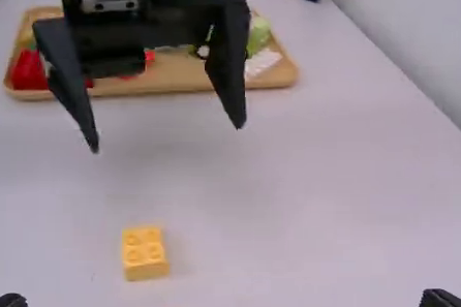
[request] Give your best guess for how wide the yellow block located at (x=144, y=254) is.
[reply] 3.2 cm
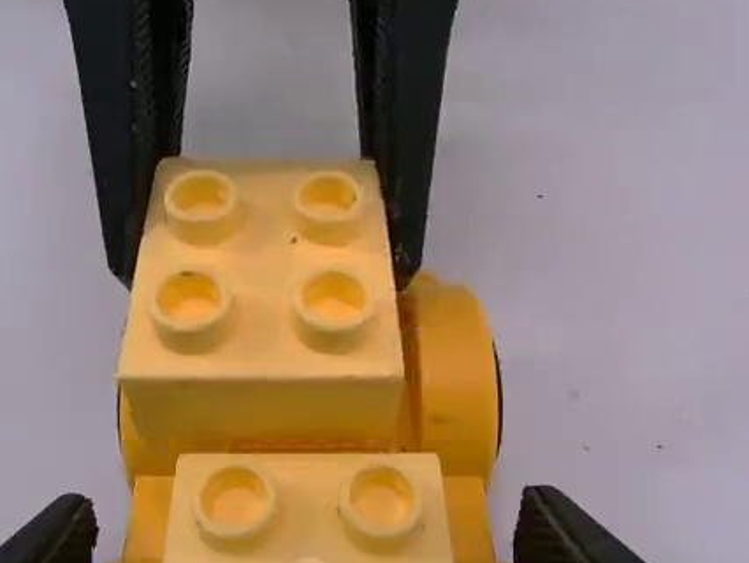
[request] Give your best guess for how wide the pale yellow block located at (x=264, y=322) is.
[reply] 3.2 cm
